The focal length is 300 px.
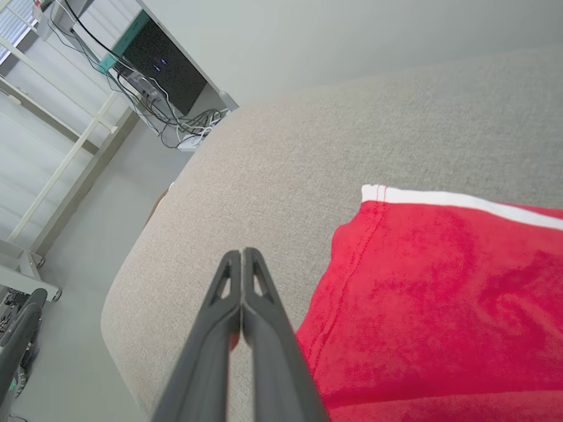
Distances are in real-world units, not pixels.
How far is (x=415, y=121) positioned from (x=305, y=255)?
0.162 m

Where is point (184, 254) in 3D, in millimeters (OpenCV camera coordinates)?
(-131, 59, 392)

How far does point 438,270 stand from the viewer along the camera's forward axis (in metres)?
0.198

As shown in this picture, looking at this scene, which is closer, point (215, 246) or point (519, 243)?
point (519, 243)

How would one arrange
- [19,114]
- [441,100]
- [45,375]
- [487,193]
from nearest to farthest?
[487,193], [441,100], [45,375], [19,114]

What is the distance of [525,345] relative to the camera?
0.515 feet

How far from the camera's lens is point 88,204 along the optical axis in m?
1.964

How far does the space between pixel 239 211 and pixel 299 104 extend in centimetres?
17.9

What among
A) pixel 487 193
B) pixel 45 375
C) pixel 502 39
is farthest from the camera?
pixel 45 375

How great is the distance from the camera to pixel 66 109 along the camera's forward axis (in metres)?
1.922

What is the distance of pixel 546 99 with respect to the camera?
0.251m

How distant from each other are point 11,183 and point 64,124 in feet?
1.738

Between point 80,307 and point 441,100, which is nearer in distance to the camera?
point 441,100

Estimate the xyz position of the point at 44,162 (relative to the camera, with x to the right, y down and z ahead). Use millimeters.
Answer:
(-1629, -346, 1888)

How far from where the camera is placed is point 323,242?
0.275 meters

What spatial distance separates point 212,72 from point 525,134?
840 millimetres

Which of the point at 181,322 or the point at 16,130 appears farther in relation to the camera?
the point at 16,130

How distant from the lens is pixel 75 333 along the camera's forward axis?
1262mm

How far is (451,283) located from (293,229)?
0.147 metres

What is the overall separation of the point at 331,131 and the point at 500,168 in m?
0.170

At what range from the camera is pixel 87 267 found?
151.9 cm

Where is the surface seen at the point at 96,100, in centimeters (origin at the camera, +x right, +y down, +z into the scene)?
(-131.2, -79.1, 203.0)

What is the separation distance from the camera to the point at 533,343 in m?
0.156
